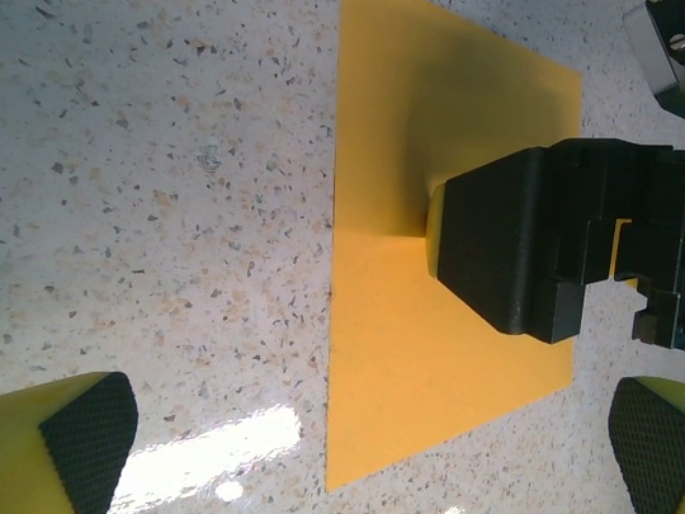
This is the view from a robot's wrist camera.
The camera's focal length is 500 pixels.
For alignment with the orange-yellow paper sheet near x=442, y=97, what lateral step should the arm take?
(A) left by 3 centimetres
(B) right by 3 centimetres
B
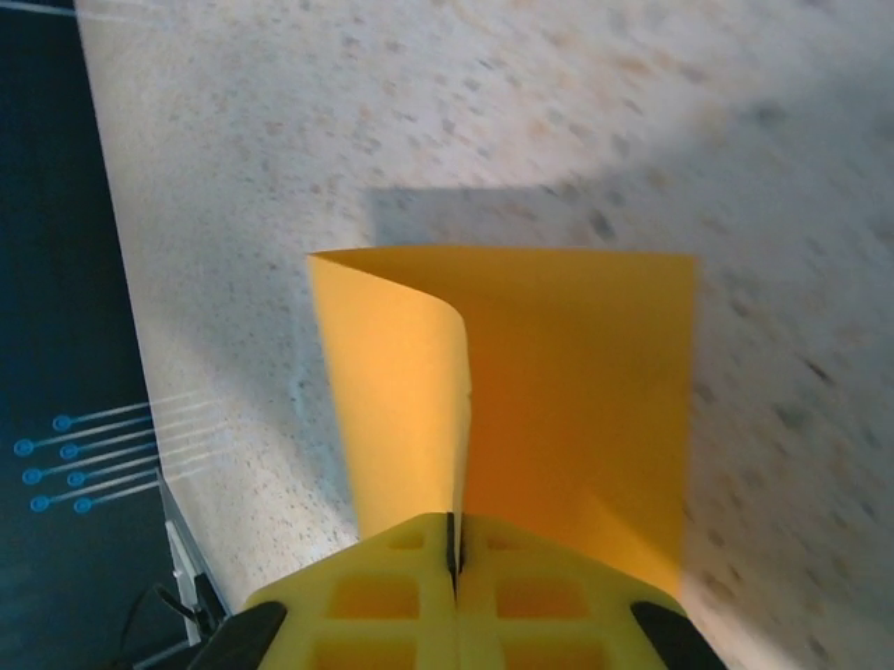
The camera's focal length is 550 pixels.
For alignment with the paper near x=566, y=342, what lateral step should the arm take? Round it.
right by 2 centimetres
